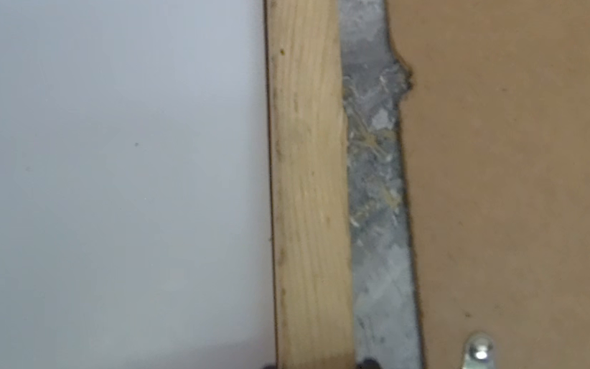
Could you estimate how far the spot at x=216, y=23 is from the camera? [millimeters] Answer in a sentence.
Relative to the camera, the spot at x=216, y=23 sits at a depth of 114 mm.

Taking depth into account, what's the distance between the spot at x=216, y=23 and the spot at x=39, y=52? [millimeters] Answer in a sentence.
From the spot at x=216, y=23 to the spot at x=39, y=52 it is 40 mm.

Is the distance from the camera to the spot at x=301, y=282 smaller than the distance from the camera to the spot at x=418, y=117? Return a boolean.
True

Tell me the distance from the viewpoint to the spot at x=534, y=323. [millimeters] Answer in a sentence.
From the lens, the spot at x=534, y=323 is about 120 mm away.

How far apart are the spot at x=418, y=117 and the spot at x=250, y=329 in real space, point to point? [millimeters] Answer in a sentence.
From the spot at x=418, y=117 to the spot at x=250, y=329 it is 61 mm.

